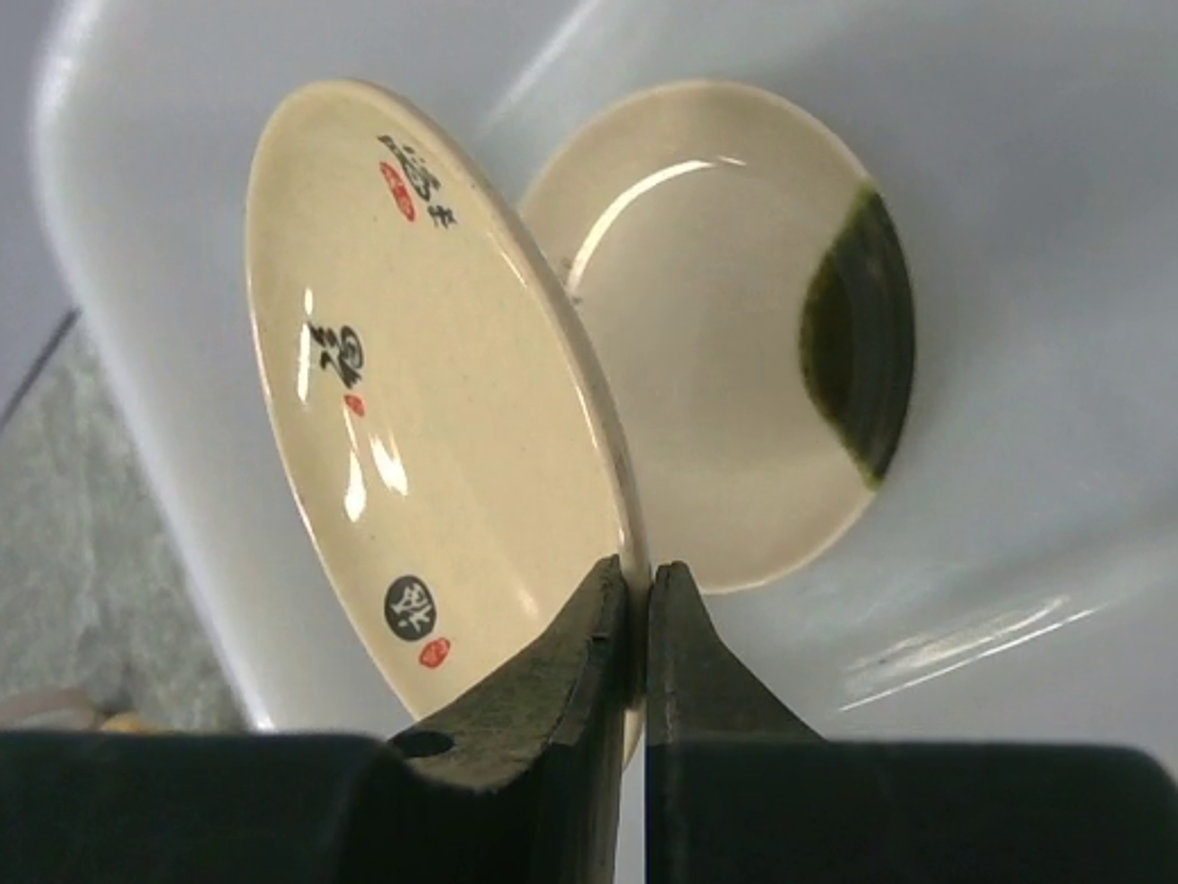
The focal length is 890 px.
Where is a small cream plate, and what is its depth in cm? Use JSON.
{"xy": [713, 229], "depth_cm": 26.5}
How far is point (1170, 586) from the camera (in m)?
0.221
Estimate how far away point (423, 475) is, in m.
0.217
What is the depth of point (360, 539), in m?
0.237
